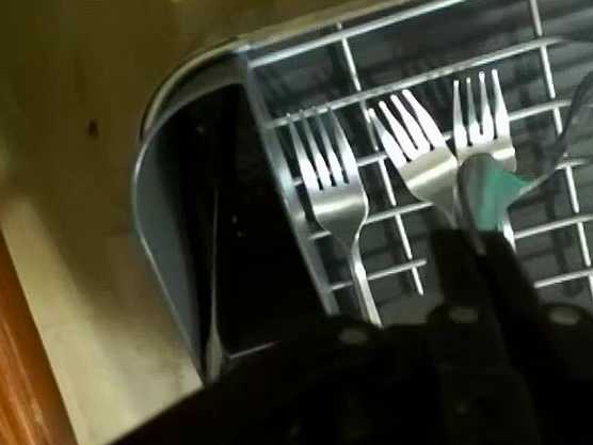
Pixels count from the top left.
Q1. whats closer to the camera point (321, 153) or point (166, 239)
A1. point (166, 239)

Q2. From this vantage point, how far off is point (370, 302)? Round it.
A2. around 40 cm

Q3. Relative to the camera, is point (331, 149) nearer than point (147, 236)?
A3. no

